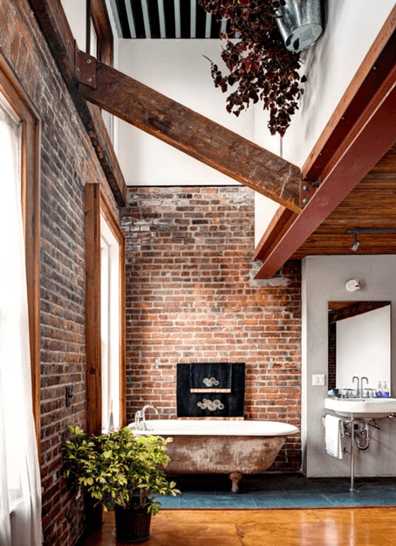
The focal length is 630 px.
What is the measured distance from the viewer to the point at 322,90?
3418 mm

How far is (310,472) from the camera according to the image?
21.7ft

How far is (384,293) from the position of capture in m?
6.75

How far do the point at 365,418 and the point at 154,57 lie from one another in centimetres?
459

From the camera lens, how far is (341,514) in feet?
16.5

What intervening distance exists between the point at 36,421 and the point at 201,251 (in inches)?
170

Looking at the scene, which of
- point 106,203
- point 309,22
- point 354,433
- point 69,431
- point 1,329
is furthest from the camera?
point 354,433

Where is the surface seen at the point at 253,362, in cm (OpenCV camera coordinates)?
(62, 101, 711)

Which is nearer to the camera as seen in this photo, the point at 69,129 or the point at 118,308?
the point at 69,129

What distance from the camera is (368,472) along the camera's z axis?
6.56m

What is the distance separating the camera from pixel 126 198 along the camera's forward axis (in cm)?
708

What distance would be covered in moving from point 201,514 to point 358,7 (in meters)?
3.93

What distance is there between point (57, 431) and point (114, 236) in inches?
122

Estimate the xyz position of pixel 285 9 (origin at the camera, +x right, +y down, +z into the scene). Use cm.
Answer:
(48, -143, 344)

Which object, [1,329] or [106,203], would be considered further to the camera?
[106,203]

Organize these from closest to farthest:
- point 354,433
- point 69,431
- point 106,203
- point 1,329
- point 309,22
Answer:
point 1,329
point 309,22
point 69,431
point 106,203
point 354,433

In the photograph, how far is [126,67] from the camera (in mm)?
7191

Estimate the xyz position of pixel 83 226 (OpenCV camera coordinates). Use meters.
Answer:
(-0.83, -0.34, 4.60)

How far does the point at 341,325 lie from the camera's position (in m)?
6.76

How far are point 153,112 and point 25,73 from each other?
1.10 m

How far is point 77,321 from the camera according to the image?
4316 millimetres

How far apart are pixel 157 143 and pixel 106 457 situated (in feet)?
14.1

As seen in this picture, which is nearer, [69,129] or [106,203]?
[69,129]
